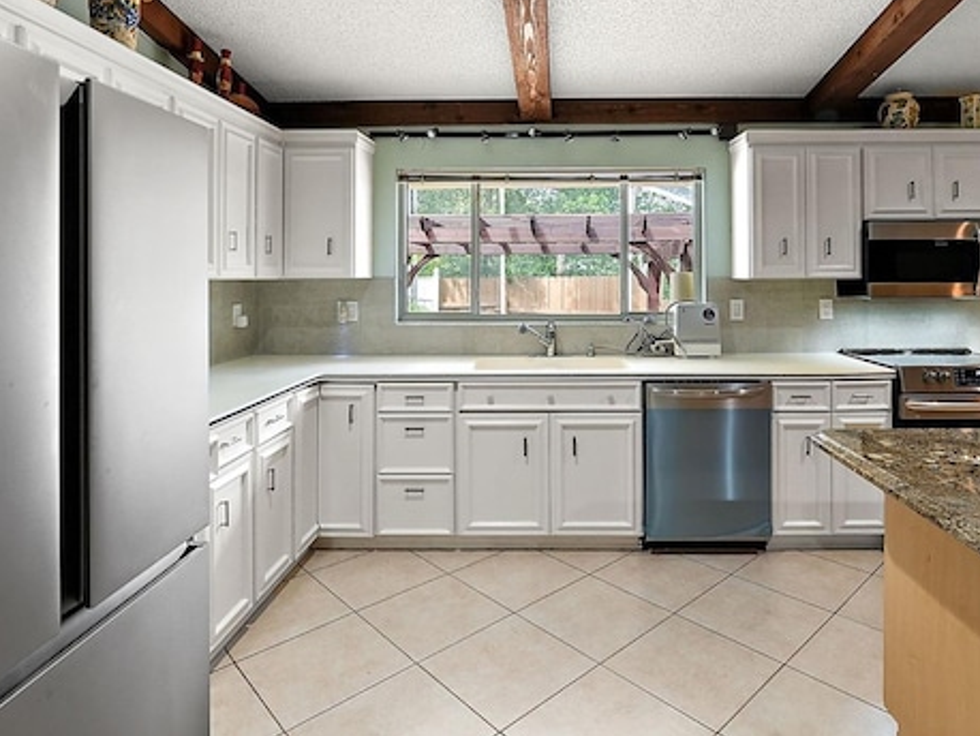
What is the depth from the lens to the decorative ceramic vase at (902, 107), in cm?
327.3
